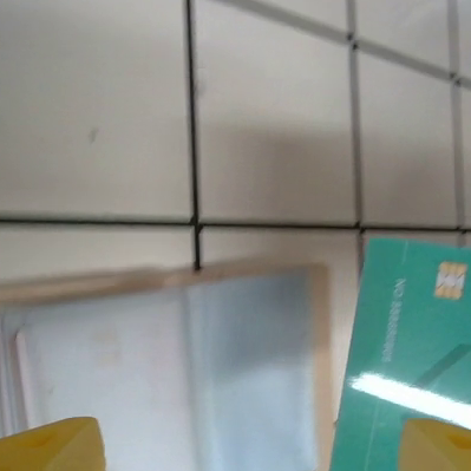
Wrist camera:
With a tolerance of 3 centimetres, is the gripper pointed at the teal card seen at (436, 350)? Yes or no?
No
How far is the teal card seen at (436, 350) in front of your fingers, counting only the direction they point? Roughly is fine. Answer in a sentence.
Projected onto the approach axis, the distance from the fingertips to the teal card seen at (436, 350) comes to 5 centimetres.
